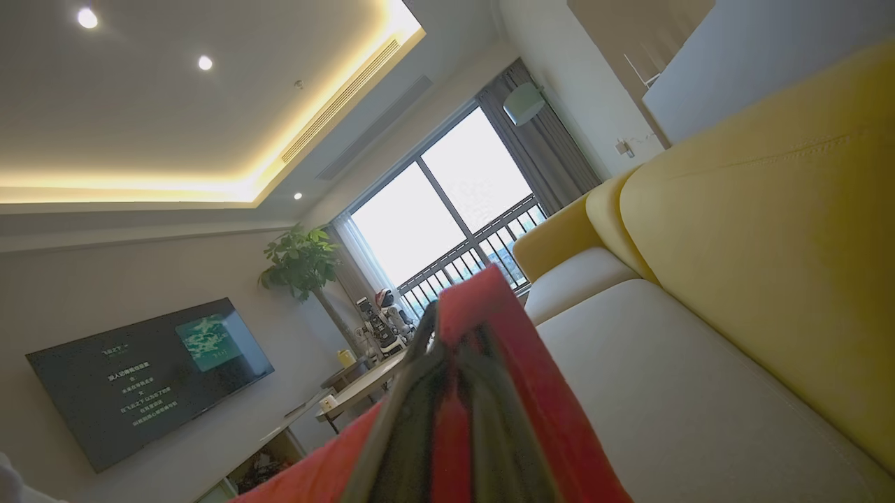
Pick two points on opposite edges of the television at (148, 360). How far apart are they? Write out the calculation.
Physical size ≈ 72.4 cm
Edges: (128, 325), (185, 423)
Size in the image = √((185 − 128)² + (423 − 325)²) = 113 px
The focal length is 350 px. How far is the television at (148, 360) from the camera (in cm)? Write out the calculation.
Distance = focal length × physical size / size in the image = 350 × 72.4 / 113 = 224.2 cm
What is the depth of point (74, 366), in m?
1.82
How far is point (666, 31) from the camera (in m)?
1.28
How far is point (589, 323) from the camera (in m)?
1.06
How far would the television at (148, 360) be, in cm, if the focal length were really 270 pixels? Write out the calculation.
Distance = focal length × physical size / size in the image = 270 × 72.4 / 113 = 173.0 cm
